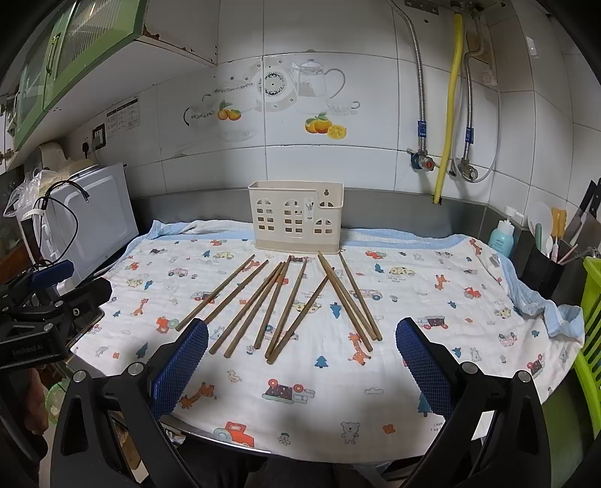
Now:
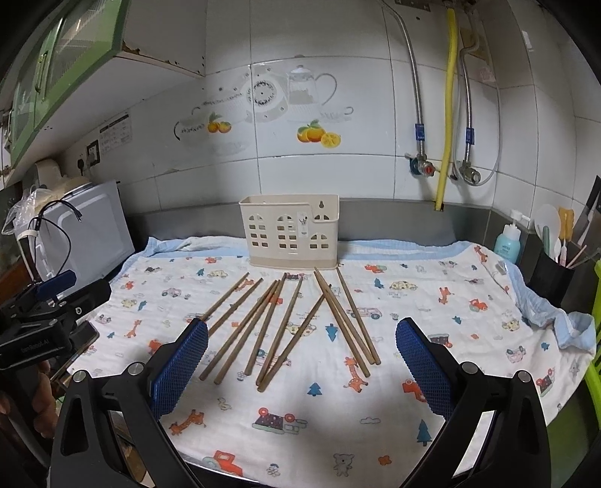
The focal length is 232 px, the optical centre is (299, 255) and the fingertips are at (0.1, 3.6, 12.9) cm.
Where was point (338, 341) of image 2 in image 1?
[342, 317]
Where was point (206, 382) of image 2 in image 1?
[215, 356]
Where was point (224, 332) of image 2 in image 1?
[232, 309]
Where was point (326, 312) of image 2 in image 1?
[330, 292]
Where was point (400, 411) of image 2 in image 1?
[401, 383]
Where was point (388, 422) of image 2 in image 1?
[391, 393]
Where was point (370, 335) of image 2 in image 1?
[372, 314]
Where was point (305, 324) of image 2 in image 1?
[311, 302]
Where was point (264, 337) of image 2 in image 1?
[271, 314]
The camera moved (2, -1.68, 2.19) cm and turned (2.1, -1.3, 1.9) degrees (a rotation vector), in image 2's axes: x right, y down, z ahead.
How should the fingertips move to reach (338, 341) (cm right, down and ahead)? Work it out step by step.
Same point in image 1: (342, 317)
Lens distortion: too large to triangulate
Estimated depth: about 30.7 cm
Right of the camera: about 5.5 cm
Down from the camera: about 12.0 cm
From the fingertips = (right, down, depth) - fingertips = (5.5, 12.0, 30.7) - (0.1, 3.6, 12.9) = (5.4, 8.4, 17.8) cm
Between the fingers? no
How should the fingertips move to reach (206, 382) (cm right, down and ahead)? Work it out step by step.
Same point in image 1: (215, 356)
Lens distortion: too large to triangulate
Estimated depth: about 25.0 cm
Right of the camera: about -12.2 cm
Down from the camera: about 16.5 cm
From the fingertips = (right, down, depth) - fingertips = (-12.2, 16.5, 25.0) - (0.1, 3.6, 12.9) = (-12.3, 12.9, 12.1) cm
Between the fingers? no
